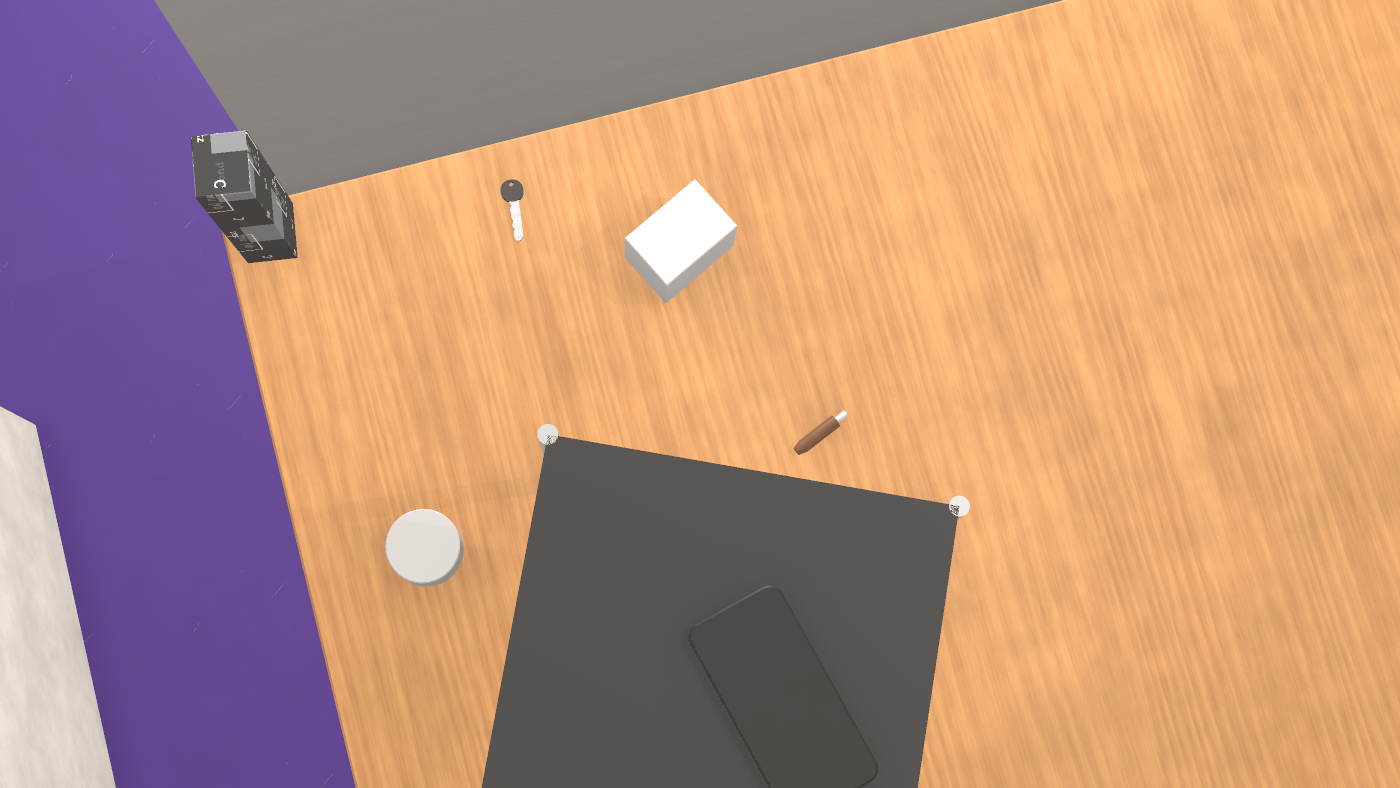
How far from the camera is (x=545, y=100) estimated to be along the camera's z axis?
2.141m

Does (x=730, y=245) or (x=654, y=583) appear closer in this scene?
(x=654, y=583)

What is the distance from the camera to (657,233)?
5.039 ft

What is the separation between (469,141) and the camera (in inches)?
86.89

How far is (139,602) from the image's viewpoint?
214.2 cm

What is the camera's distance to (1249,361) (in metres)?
1.600

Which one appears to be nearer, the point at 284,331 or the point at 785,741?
the point at 785,741

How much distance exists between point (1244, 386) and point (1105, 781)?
0.340 meters

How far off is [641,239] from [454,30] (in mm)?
448

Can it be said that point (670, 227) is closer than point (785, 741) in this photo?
No

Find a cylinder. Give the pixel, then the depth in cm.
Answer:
(424, 547), 151.8 cm

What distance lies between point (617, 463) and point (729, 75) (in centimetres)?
100.0

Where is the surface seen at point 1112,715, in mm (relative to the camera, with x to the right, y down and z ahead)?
(326, 254, 1547)

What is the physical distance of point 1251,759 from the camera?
1.544 m

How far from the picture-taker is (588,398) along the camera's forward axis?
157.6 cm

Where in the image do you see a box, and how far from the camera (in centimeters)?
[243,196], 140.4 centimeters

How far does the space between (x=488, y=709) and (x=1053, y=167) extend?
63.8 cm

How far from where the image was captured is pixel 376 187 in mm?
1601

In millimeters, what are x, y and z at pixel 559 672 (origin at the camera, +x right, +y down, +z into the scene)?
(-93, 184, 1295)
